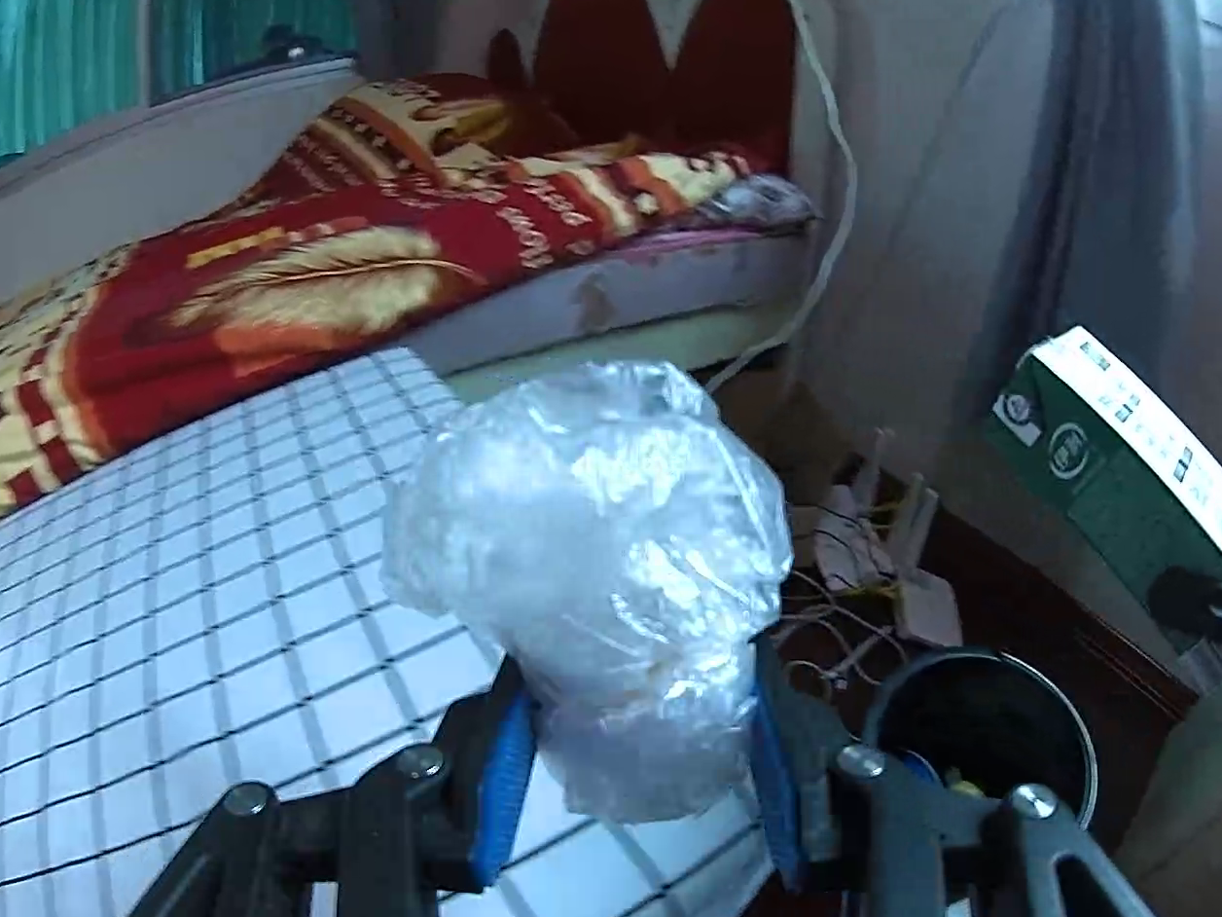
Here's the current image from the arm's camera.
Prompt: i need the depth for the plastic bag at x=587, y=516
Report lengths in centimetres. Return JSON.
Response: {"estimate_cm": 8.6}

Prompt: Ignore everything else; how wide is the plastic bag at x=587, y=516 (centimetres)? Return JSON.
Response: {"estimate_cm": 7.0}

